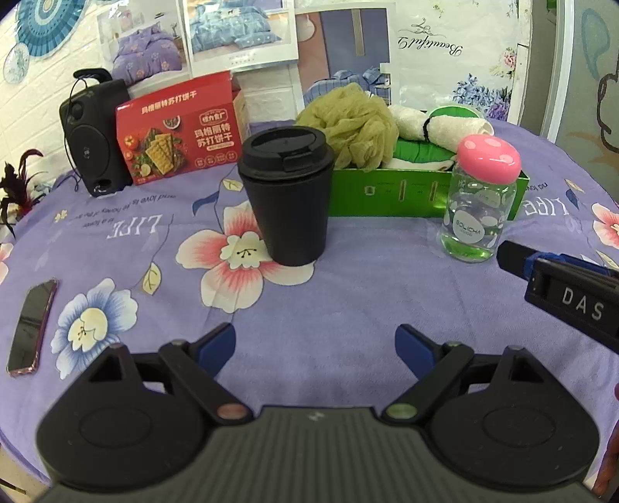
Check which of point (117, 107) and point (473, 337) is farther from the camera. Answer in a sentence.
That's point (117, 107).
Let me know the depth of point (448, 199). Answer in a sentence.
I'd say 27.4 centimetres.
Tell me the distance from the viewpoint to point (234, 281). Tell me briefly.
27.6 centimetres, roughly.
